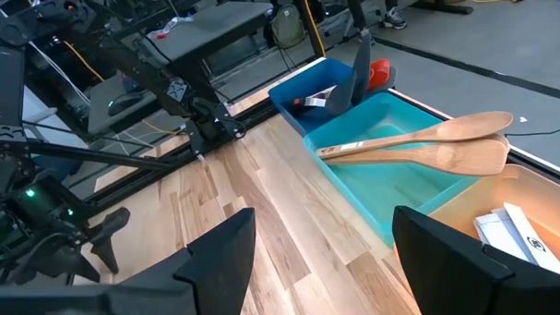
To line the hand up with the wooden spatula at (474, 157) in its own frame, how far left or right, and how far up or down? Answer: right by 20.3 cm, down by 6.2 cm
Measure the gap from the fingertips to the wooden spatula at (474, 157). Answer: around 33.0 cm
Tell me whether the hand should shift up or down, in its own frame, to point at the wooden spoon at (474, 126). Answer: down
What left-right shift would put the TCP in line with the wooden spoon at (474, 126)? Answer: right by 21.2 cm
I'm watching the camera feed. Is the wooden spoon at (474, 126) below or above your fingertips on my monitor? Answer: above
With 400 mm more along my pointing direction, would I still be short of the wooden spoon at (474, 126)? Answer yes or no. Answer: no
